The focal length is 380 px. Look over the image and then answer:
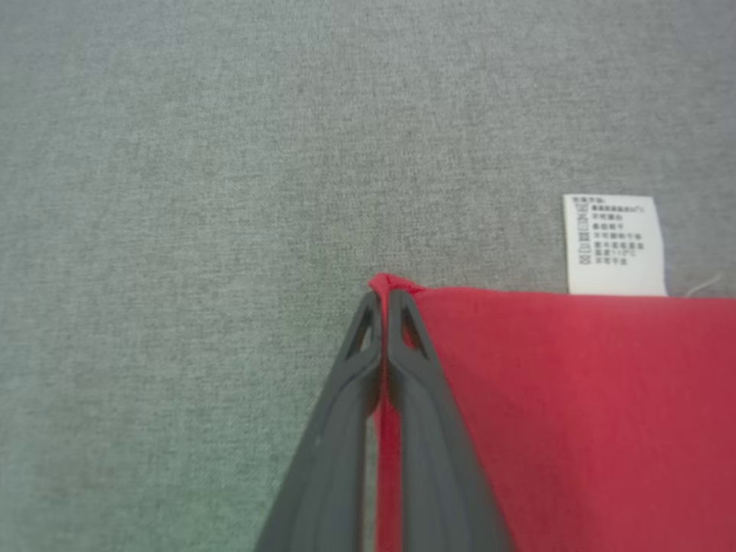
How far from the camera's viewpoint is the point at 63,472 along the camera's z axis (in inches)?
3.99

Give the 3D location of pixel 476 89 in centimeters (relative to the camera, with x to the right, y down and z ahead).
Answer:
(3.6, -6.2, 12.3)

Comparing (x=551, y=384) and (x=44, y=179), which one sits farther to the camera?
(x=44, y=179)

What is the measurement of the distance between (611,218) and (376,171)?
0.072 metres

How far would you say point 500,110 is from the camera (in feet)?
0.394

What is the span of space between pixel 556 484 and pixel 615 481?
15 millimetres

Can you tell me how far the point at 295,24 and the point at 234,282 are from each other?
0.102 m

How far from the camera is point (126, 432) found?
10.2cm

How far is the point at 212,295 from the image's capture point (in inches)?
4.34

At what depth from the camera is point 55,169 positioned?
0.131 meters

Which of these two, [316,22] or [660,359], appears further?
[316,22]

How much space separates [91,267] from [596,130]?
0.544ft

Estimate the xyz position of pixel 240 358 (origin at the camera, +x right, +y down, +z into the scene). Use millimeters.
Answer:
(-36, 23, 104)

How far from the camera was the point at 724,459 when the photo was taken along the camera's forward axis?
8.4 centimetres

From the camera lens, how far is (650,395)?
91mm

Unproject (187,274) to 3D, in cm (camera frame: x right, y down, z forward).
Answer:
(-5.5, -0.1, 11.3)

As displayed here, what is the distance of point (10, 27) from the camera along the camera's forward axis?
0.162 meters

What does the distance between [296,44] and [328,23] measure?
0.015 meters

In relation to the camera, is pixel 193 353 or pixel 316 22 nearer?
pixel 193 353

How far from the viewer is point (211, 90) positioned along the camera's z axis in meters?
0.134

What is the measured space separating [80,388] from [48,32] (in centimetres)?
15.4
